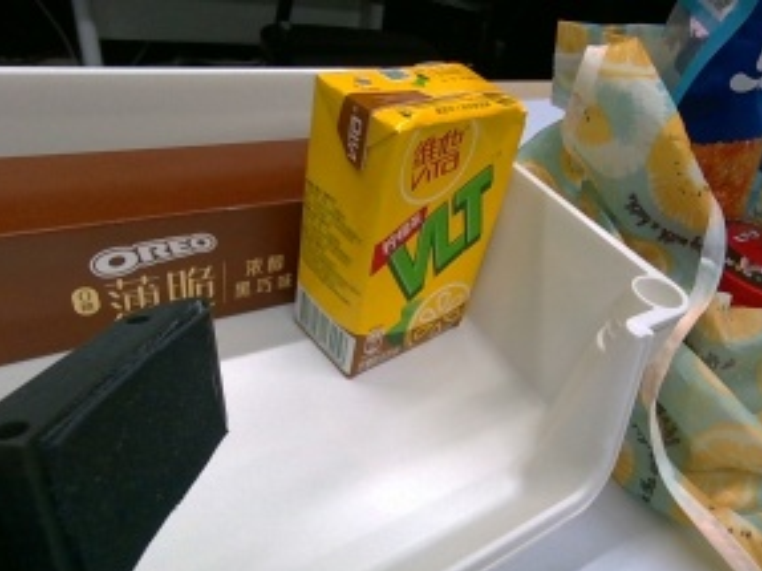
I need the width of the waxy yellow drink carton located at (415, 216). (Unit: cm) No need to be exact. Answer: 7 cm
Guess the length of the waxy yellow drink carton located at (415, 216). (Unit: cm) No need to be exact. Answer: 11 cm
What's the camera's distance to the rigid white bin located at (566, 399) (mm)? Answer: 201 mm
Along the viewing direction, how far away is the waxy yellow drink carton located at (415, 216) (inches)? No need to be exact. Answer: 8 in
